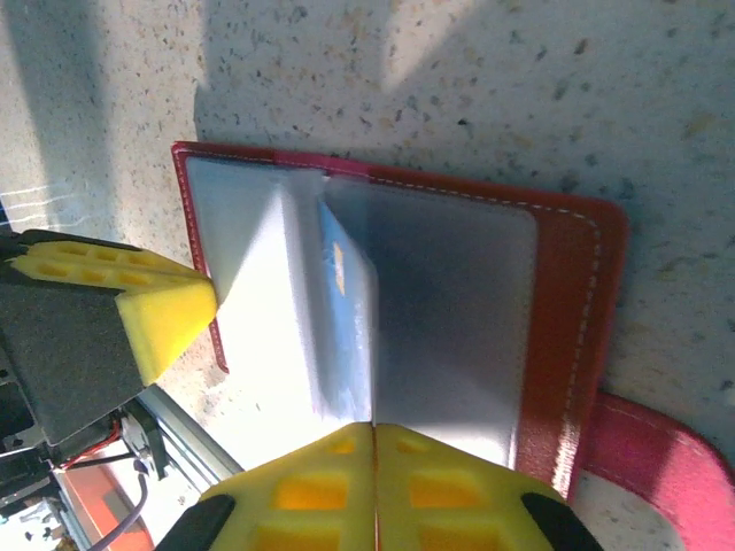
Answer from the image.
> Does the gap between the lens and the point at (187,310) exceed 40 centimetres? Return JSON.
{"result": false}
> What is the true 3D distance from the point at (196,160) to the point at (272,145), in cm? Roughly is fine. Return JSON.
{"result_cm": 3}
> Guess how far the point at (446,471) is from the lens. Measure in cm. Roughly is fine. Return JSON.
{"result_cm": 7}
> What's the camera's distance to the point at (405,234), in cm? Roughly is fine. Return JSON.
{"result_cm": 11}
